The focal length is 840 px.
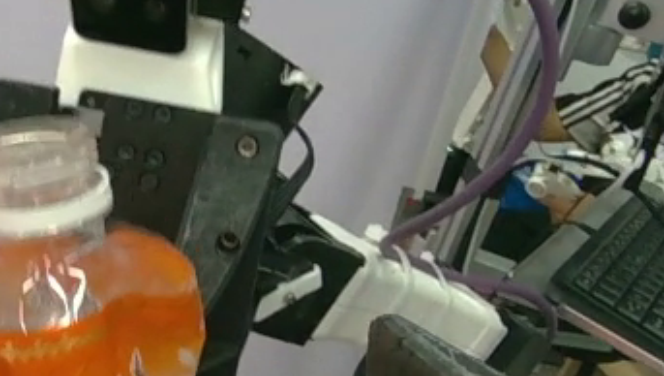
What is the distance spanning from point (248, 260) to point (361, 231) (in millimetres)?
652

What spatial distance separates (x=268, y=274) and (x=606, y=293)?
37.2 centimetres

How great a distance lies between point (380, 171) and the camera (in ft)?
2.955

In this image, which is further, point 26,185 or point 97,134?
point 97,134

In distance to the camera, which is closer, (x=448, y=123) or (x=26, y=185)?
(x=26, y=185)

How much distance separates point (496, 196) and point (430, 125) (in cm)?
12.1

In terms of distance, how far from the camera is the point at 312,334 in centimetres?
44.6

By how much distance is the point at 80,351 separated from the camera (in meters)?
0.148

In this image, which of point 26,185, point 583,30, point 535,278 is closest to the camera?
point 26,185

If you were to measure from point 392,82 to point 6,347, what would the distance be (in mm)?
740

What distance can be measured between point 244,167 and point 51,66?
502mm

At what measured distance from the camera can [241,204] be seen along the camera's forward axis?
0.877 feet

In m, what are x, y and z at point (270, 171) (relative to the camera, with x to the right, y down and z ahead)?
(-0.021, -0.005, 0.272)

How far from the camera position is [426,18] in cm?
84.8

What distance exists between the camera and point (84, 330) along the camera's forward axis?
0.148 metres

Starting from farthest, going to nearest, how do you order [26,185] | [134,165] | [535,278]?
[535,278], [134,165], [26,185]

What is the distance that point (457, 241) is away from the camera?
82.4 cm

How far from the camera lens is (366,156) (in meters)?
0.889

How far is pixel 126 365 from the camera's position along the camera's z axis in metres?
0.158

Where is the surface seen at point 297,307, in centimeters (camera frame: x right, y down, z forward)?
(-1.9, 6.0, 42.6)

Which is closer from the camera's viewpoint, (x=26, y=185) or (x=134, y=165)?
(x=26, y=185)

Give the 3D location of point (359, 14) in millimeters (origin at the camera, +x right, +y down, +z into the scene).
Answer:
(21, -163, 824)

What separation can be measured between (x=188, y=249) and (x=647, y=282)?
1.801 ft
